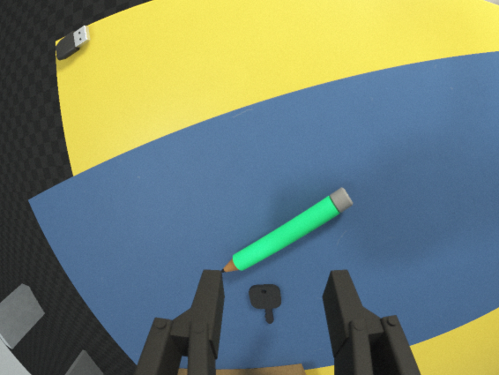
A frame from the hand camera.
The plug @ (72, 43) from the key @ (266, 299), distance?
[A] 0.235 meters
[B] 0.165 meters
A
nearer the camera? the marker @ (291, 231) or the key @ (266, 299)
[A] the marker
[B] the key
A
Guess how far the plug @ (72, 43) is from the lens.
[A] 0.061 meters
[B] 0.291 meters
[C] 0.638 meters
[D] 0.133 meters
D
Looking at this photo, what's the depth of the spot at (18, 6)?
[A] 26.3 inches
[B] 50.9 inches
A
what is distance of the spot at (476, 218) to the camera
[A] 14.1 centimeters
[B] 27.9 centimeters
A
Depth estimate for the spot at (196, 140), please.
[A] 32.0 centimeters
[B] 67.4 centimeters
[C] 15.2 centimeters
C
